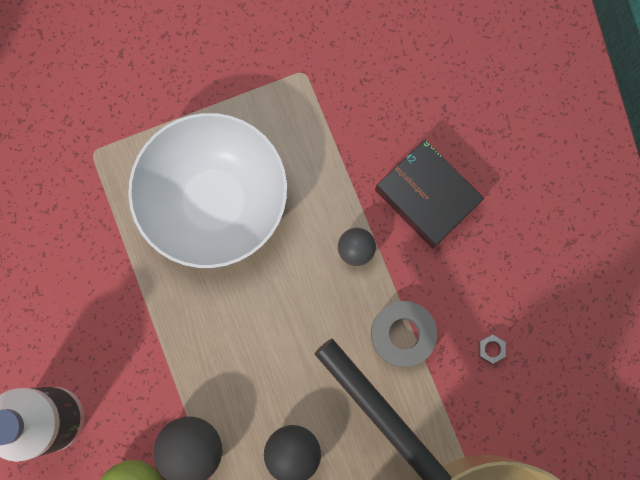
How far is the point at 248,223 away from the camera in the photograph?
88.7 centimetres

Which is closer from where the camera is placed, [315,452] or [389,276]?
[315,452]

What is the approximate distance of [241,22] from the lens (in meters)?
0.931

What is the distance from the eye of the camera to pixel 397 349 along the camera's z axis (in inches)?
33.67

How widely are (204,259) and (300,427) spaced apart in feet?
0.636

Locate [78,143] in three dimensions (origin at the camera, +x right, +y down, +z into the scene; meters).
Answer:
(-0.261, -0.104, 0.908)

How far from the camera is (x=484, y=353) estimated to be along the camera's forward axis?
2.823 feet

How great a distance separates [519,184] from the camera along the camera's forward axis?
90.3 cm

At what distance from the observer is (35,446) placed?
2.474 feet

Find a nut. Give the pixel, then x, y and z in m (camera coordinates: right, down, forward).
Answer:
(500, 349), at (0.185, 0.112, 0.864)

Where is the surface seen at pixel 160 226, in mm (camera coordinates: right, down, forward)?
(-165, -14, 872)

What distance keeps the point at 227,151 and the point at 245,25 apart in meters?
0.148

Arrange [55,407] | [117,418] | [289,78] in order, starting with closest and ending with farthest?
[55,407], [117,418], [289,78]

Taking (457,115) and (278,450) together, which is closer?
(278,450)

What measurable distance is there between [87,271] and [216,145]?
19.0cm

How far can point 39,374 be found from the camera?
0.869 meters

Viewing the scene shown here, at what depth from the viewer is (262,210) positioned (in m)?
0.882

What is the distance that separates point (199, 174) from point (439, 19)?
316mm
